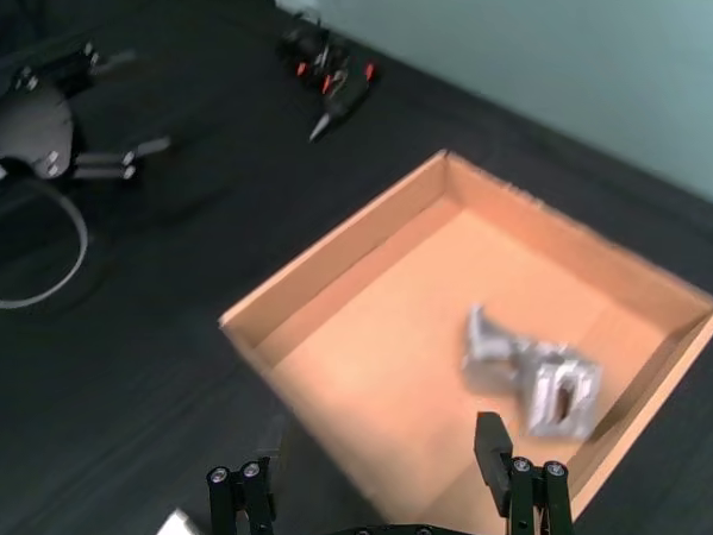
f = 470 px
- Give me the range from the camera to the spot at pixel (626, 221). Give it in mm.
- 343 mm
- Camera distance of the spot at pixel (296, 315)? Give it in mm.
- 318 mm
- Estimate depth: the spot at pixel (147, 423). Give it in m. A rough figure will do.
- 0.28 m
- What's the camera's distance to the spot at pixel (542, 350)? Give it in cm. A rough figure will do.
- 27 cm
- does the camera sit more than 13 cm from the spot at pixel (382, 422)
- Yes
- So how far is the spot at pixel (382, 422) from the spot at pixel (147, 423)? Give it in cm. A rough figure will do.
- 14 cm
